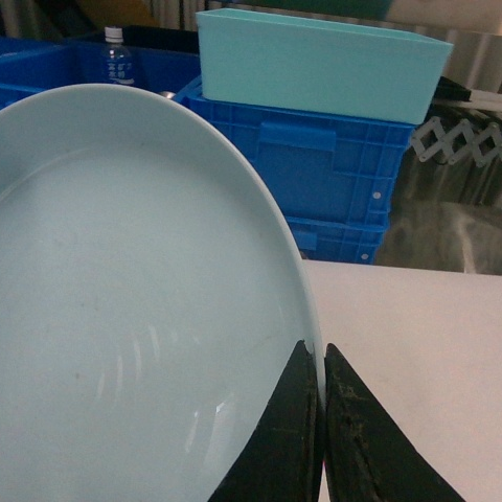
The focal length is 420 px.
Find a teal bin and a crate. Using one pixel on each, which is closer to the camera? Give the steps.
Teal bin: pixel (263, 60), depth: about 52.9 cm
Crate: pixel (327, 167), depth: about 60.7 cm
Depths: 52.9 < 60.7
Closer to the camera: teal bin
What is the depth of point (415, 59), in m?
0.52
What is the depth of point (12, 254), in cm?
15.0
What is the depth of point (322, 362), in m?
0.09
